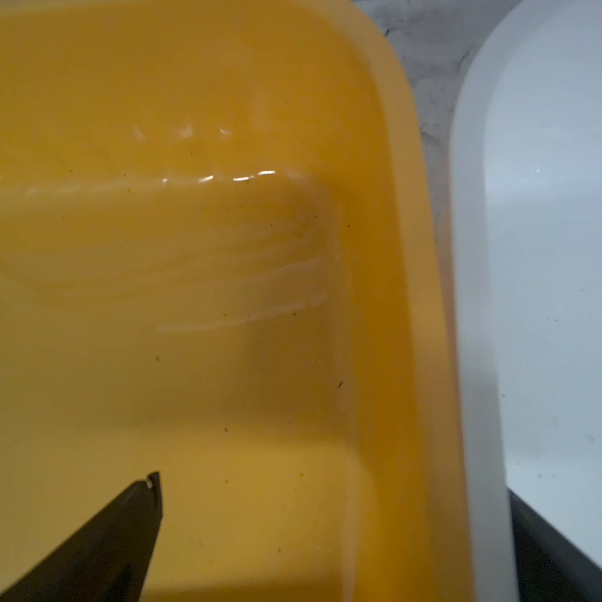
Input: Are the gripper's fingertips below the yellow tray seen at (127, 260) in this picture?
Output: yes
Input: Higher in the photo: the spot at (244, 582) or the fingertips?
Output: the fingertips
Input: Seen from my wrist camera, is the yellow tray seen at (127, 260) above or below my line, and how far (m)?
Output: up 0.039
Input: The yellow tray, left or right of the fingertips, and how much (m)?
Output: left 0.080
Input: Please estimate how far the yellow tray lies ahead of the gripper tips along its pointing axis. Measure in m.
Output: 0.077
